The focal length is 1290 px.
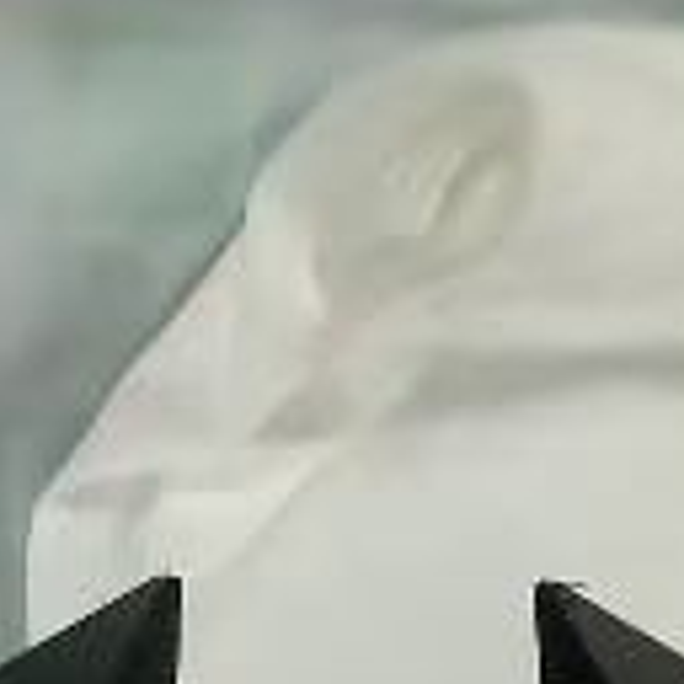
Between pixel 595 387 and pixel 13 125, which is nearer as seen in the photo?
pixel 13 125

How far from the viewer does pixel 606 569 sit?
35.4 centimetres

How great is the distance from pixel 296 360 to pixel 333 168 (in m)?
0.043

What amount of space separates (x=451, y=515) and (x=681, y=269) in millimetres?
92

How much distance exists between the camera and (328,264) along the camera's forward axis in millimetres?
285

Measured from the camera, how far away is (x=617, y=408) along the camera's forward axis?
342 millimetres

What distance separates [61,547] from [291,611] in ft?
0.200

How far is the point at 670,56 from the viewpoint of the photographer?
0.323 metres

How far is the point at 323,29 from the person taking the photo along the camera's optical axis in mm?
272

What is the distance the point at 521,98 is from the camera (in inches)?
11.89

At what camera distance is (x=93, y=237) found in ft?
0.839

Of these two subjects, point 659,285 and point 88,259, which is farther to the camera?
point 659,285

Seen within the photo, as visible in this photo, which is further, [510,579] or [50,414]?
[510,579]

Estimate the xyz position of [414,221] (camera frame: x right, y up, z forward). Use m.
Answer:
(0.016, 0.027, 0.294)

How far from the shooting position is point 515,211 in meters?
0.309

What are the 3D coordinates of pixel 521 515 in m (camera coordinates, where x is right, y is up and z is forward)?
(0.047, -0.045, 0.332)

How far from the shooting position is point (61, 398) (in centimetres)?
25.9

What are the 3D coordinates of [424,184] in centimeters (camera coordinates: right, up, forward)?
(1.9, 3.6, 29.4)

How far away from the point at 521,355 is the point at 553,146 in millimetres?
51

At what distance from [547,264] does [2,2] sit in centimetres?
14.4

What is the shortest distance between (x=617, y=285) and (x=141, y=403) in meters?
0.132
